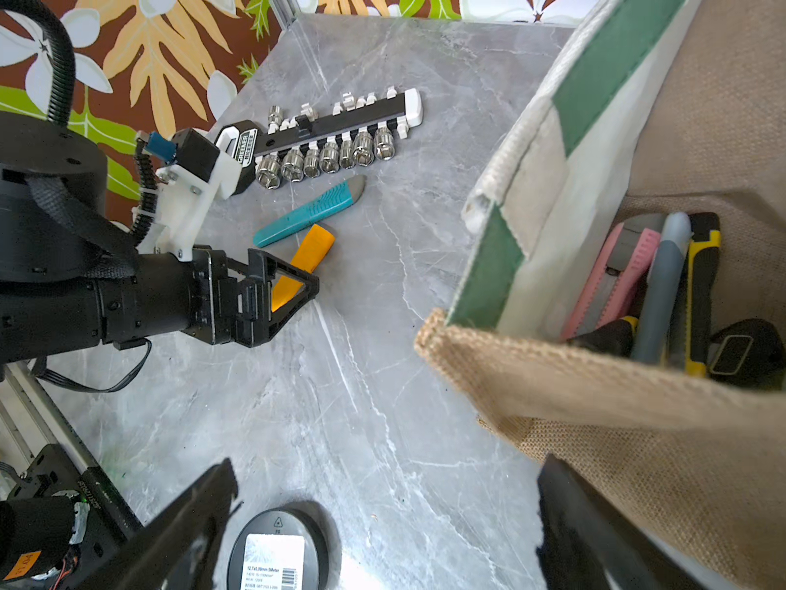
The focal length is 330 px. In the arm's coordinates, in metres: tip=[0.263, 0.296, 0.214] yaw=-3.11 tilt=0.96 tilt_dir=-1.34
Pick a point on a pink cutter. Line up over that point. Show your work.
Pink cutter: pixel (609, 286)
Going straight down, the gripper lands at: (449, 476)
Gap right in the image: about 0.141 m
Gap up in the image: about 0.129 m
Image right, in the arm's axes = (cos(yaw), sin(yaw)) = (cos(-3.11), sin(-3.11)) = (-1.000, -0.032)
Image up, in the arm's axes = (-sin(yaw), cos(yaw)) = (0.032, -1.000)
Move = gap right * image right + gap up * image up = 0.141 * (-1.000, -0.032) + 0.129 * (0.032, -1.000) = (-0.137, -0.134) m
Target = tip + move = (0.263, 0.296) + (-0.137, -0.134) = (0.126, 0.162) m
Length of the move = sqrt((-0.137)^2 + (-0.134)^2) = 0.192 m
Lined up already (within 0.02 m)? 0.192 >= 0.02, so no
